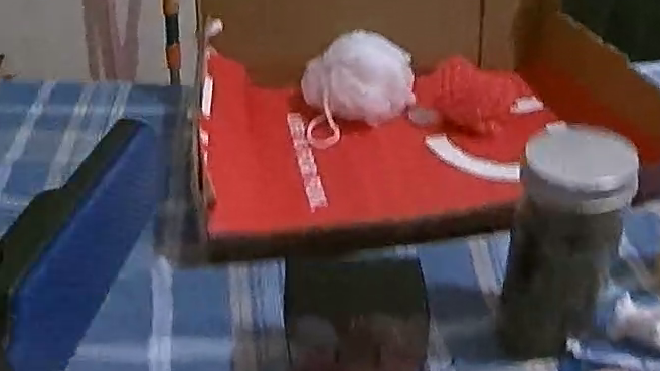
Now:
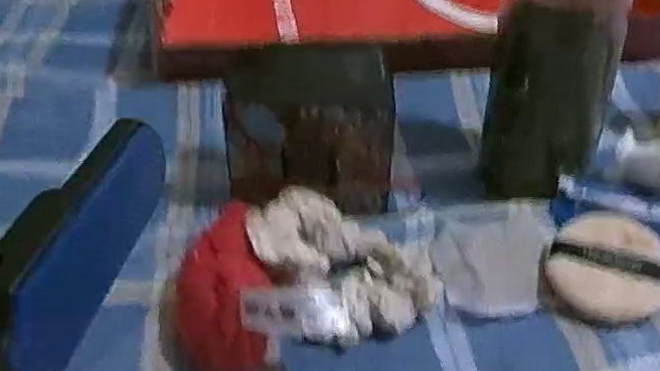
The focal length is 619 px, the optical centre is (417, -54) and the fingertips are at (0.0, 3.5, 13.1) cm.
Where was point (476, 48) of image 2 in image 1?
[490, 217]
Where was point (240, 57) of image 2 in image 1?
[284, 245]
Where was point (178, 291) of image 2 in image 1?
out of view
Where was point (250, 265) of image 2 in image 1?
out of view
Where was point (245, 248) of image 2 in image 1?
out of view
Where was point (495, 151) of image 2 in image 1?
[512, 320]
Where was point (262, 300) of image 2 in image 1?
out of view
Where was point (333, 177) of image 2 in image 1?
[378, 359]
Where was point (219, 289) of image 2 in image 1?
out of view
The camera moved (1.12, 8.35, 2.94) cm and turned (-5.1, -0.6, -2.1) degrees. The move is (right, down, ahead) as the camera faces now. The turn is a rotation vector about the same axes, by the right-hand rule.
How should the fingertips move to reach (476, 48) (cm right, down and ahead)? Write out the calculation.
Same point in image 1: (490, 217)
Lens distortion: too large to triangulate
Depth by eye ≈ 35.3 cm
Right of the camera = (x - centre x) · depth / focal length = (476 - 417) · 35.3 / 619 = 3.4 cm
Down from the camera = (y - centre y) · depth / focal length = (48 - (-54)) · 35.3 / 619 = 5.8 cm
From the fingertips = (right, down, depth) - fingertips = (3.4, 5.8, 35.3) - (0.0, 3.5, 13.1) = (3.4, 2.3, 22.2) cm
Would closing now pinch that exact spot? no
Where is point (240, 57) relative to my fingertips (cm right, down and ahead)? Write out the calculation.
Same point in image 1: (284, 245)
Lens distortion: too large to triangulate
Depth by eye ≈ 25.0 cm
Right of the camera ≈ -7.4 cm
Down from the camera ≈ 4.7 cm
From the fingertips = (right, down, depth) - fingertips = (-7.4, 4.7, 25.0) - (0.0, 3.5, 13.1) = (-7.4, 1.2, 11.9) cm
Would closing now pinch that exact spot? no
